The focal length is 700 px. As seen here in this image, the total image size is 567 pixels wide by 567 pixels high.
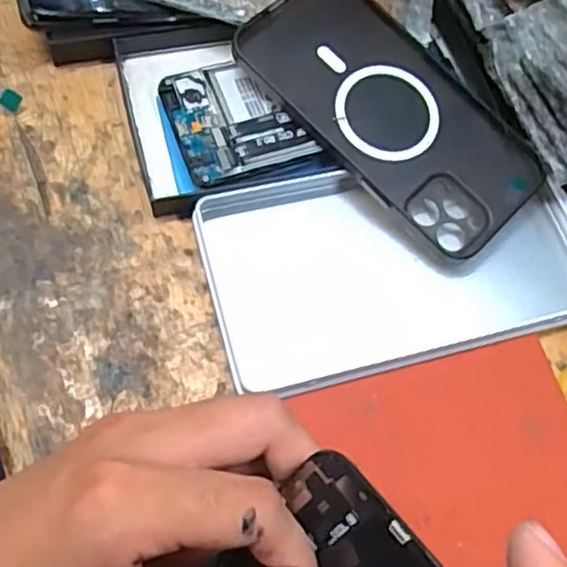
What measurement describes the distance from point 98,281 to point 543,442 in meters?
0.21

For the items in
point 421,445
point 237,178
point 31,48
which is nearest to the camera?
point 421,445

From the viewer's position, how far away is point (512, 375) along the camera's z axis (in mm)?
320

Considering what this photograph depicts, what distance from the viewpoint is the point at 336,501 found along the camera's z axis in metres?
0.23

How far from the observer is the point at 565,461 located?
0.998 feet

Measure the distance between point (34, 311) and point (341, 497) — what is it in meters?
0.17

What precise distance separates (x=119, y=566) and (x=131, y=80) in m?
0.26

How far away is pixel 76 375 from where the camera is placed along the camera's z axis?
1.011ft

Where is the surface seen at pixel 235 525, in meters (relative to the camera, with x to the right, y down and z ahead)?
(-0.014, 0.073, 0.216)

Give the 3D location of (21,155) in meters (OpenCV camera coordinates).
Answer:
(-0.130, -0.064, 0.349)

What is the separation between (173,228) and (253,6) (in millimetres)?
128

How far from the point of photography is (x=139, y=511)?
0.681 feet

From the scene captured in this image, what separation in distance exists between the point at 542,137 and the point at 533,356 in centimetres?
10.8

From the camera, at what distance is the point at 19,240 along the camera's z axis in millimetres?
331

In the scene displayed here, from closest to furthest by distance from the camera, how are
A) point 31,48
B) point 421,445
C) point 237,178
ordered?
point 421,445
point 237,178
point 31,48

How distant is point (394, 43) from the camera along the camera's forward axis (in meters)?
0.37

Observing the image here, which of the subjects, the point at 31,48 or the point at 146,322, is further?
the point at 31,48

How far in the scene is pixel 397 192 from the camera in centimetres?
34.8

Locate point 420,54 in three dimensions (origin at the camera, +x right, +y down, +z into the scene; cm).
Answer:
(7.4, -12.3, 37.1)

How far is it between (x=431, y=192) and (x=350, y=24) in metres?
0.10

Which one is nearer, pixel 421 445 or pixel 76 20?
pixel 421 445

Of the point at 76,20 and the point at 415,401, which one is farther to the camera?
the point at 76,20

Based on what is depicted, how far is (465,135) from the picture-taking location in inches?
14.10
